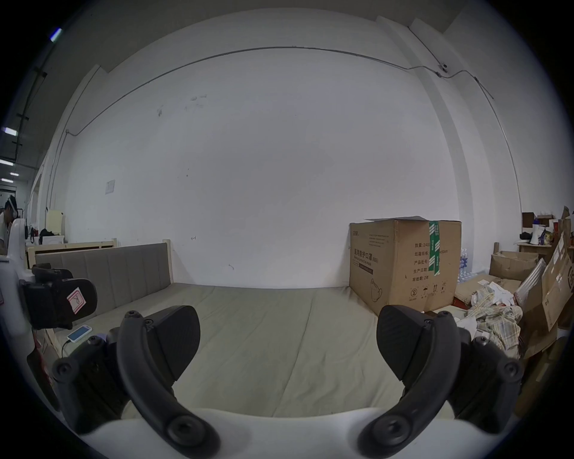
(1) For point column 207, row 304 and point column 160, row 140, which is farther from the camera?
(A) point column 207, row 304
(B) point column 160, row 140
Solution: (B)
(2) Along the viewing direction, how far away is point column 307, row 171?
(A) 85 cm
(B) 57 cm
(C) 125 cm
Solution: (C)
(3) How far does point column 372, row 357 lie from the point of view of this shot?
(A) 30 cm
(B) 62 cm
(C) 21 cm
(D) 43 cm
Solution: (D)
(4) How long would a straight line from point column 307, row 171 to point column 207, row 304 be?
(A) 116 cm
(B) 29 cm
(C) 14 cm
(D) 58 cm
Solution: (A)
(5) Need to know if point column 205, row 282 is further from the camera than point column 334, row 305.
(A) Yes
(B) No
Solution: (A)
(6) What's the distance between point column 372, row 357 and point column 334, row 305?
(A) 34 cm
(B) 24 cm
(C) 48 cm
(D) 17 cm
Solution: (C)
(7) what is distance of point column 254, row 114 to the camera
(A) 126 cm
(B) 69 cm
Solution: (A)
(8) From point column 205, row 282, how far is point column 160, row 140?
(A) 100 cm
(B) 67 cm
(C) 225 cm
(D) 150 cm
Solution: (D)
